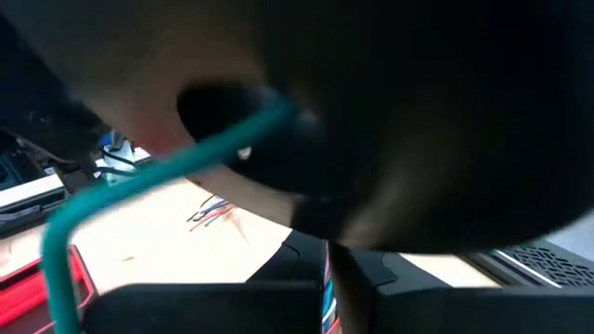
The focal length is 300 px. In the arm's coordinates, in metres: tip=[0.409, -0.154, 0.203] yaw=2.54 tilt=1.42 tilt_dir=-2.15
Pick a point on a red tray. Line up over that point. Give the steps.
Red tray: pixel (25, 319)
Going straight down, the gripper lands: below the image
Offset right in the image ≈ -0.335 m
Offset up in the image ≈ 0.115 m
Image right, in the arm's axes = (cos(yaw), sin(yaw)) = (cos(2.54), sin(2.54)) = (-0.824, 0.566)
Image up, in the arm's axes = (-sin(yaw), cos(yaw)) = (-0.566, -0.824)
Move = offset right × image right + offset up × image up = -0.335 × (-0.824, 0.566) + 0.115 × (-0.566, -0.824) = (0.211, -0.284) m
Target = tip + move = (0.409, -0.154) + (0.211, -0.284) = (0.620, -0.438) m
Length of the move = √(0.211² + (-0.284)²) = 0.354 m
Lined up to begin with (within 0.02 m)? 0.354 ≥ 0.02, so no
